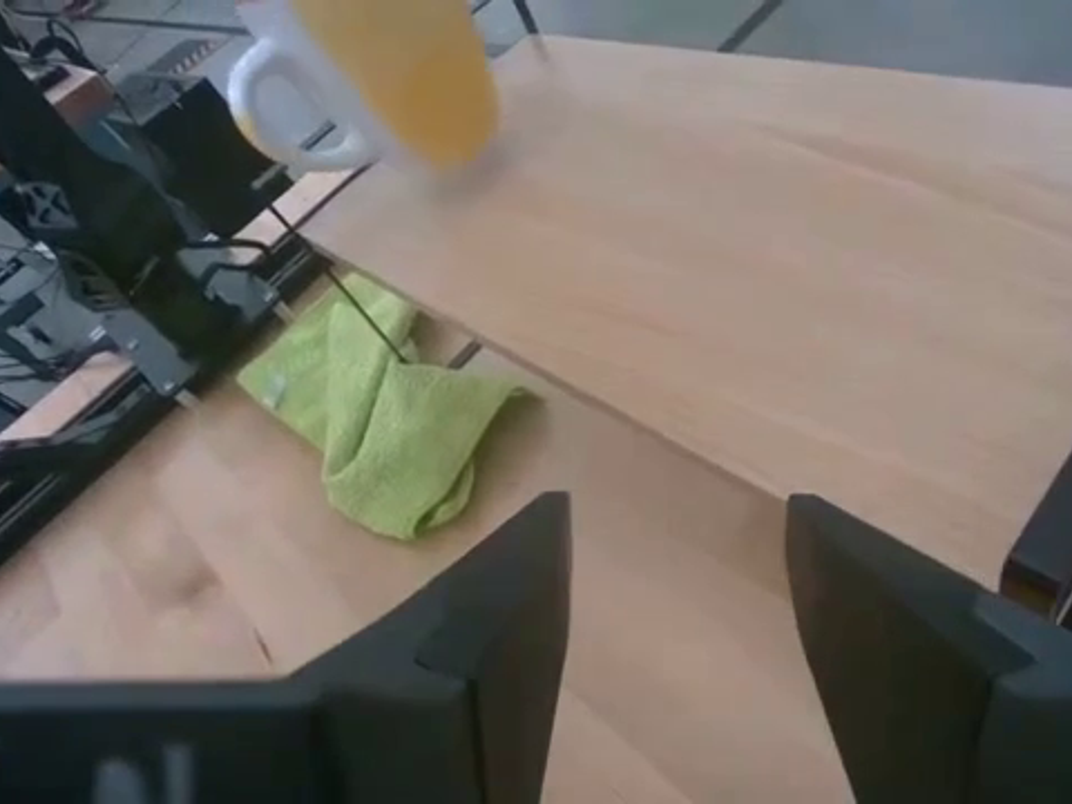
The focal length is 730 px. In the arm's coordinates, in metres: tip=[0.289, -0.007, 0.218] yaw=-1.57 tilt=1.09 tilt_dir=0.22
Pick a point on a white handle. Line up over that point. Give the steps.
White handle: at (266, 63)
Where the gripper would land: (814, 701)
Error right in the image ~ -0.164 m
Error up in the image ~ 0.241 m
Image right, in the arm's axes = (cos(yaw), sin(yaw)) = (cos(-1.57), sin(-1.57)) = (0.001, -1.000)
Image up, in the arm's axes = (-sin(yaw), cos(yaw)) = (1.000, 0.001)
Move = error right * image right + error up * image up = -0.164 * (0.001, -1.000) + 0.241 * (1.000, 0.001) = (0.241, 0.164) m
Target = tip + move = (0.289, -0.007) + (0.241, 0.164) = (0.530, 0.157) m
Distance to move = sqrt(0.241**2 + 0.164**2) = 0.292 m
Lined up before moving (within 0.02 m)? 0.292 >= 0.02, so no
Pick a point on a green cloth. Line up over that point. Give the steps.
Green cloth: at (396, 416)
Where the gripper would land: (814, 701)
Error right in the image ~ -0.253 m
Error up in the image ~ 0.237 m
Image right, in the arm's axes = (cos(yaw), sin(yaw)) = (cos(-1.57), sin(-1.57)) = (0.001, -1.000)
Image up, in the arm's axes = (-sin(yaw), cos(yaw)) = (1.000, 0.001)
Move = error right * image right + error up * image up = -0.253 * (0.001, -1.000) + 0.237 * (1.000, 0.001) = (0.237, 0.253) m
Target = tip + move = (0.289, -0.007) + (0.237, 0.253) = (0.526, 0.246) m
Distance to move = sqrt(0.237**2 + 0.253**2) = 0.347 m
Lined up before moving (within 0.02 m)? 0.347 >= 0.02, so no
